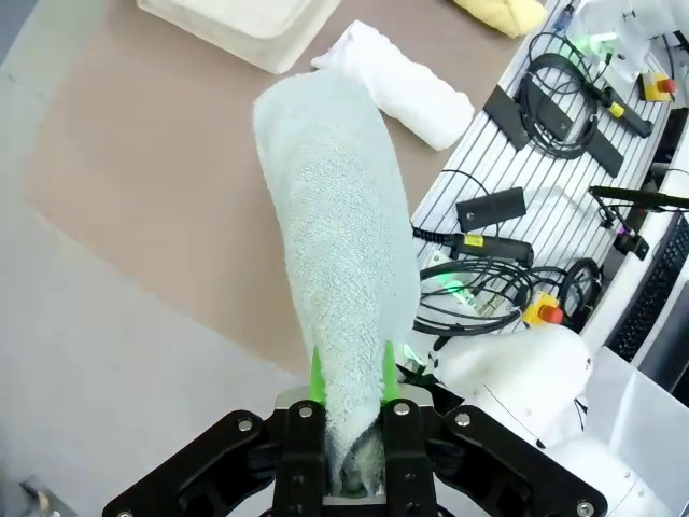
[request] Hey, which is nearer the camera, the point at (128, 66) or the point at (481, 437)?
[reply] the point at (481, 437)
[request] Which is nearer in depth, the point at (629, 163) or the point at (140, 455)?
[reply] the point at (629, 163)
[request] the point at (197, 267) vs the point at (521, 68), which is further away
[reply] the point at (521, 68)
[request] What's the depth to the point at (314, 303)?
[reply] 5.7 in
